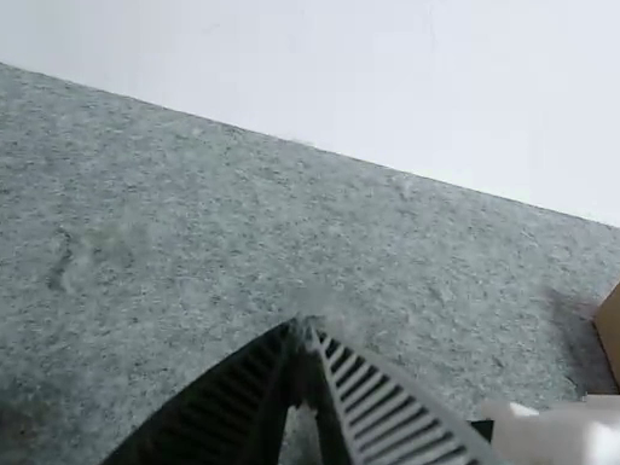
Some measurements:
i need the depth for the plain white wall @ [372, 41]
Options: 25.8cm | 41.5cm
41.5cm

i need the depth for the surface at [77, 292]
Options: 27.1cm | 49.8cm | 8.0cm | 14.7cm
27.1cm

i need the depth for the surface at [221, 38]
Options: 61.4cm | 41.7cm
41.7cm

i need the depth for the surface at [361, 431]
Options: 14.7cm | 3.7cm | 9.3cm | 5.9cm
9.3cm

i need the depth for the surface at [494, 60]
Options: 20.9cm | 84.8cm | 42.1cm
42.1cm

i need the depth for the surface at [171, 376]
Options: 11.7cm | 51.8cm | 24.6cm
24.6cm

